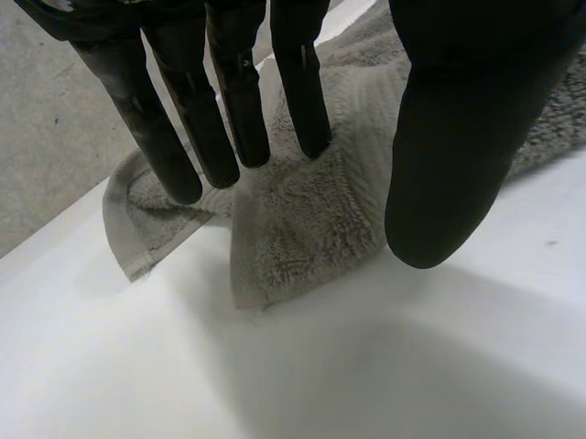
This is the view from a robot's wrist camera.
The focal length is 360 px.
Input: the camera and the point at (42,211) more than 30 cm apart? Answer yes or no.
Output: yes
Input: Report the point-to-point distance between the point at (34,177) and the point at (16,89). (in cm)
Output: about 11.6 cm
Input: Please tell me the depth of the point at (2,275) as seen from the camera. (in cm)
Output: about 42.8 cm
